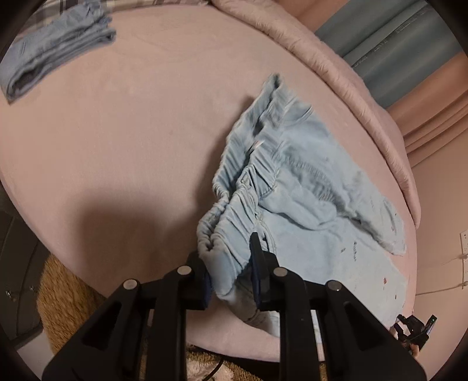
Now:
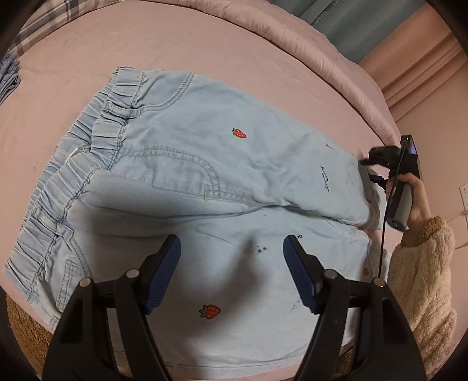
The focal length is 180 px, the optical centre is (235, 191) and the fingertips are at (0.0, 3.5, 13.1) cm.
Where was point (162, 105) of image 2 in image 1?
[290, 126]
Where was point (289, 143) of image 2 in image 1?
[352, 176]
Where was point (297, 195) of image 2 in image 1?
[362, 210]
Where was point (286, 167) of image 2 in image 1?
[359, 191]
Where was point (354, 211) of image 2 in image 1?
[383, 232]
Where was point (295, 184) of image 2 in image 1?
[362, 203]
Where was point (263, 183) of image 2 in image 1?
[348, 199]
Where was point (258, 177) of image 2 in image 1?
[345, 195]
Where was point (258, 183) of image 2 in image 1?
[346, 199]
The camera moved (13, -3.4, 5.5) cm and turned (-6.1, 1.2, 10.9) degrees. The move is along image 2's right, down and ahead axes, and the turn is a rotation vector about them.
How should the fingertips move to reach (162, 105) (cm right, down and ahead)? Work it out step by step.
Same point in image 1: (290, 126)
Lens distortion: too large to triangulate
Estimated depth ≈ 17.5 cm
Right of the camera ≈ -8.2 cm
Down from the camera ≈ -9.7 cm
From the fingertips = (right, down, depth) − fingertips = (-8.2, -9.7, 17.5) − (0.0, 3.5, 13.1) = (-8.2, -13.2, 4.4) cm
Between the fingers? no
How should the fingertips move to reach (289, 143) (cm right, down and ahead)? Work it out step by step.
Same point in image 1: (352, 176)
Lens distortion: too large to triangulate
Estimated depth ≈ 23.6 cm
Right of the camera ≈ 7.5 cm
Down from the camera ≈ -6.7 cm
From the fingertips = (right, down, depth) − fingertips = (7.5, -6.7, 23.6) − (0.0, 3.5, 13.1) = (7.5, -10.2, 10.5) cm
Between the fingers? no
